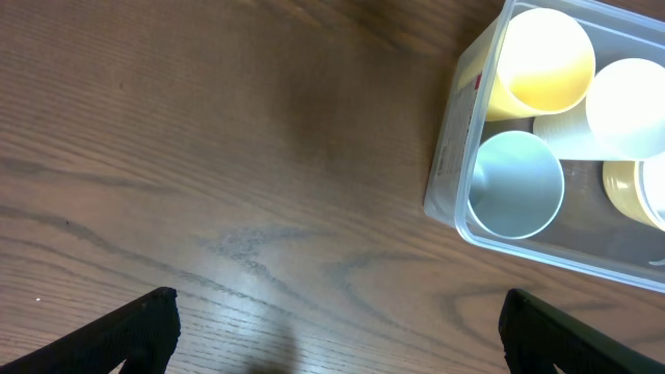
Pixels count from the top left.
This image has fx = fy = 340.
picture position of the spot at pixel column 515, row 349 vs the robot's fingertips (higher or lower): Lower
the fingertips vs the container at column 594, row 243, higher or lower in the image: Lower
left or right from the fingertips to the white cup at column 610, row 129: Right
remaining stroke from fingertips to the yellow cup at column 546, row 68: 21.0 centimeters
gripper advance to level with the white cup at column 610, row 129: 17.1 centimeters
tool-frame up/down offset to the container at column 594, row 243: Down by 12.8 centimeters
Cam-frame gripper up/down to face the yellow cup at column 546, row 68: Up
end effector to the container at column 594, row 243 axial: 20.9 centimeters
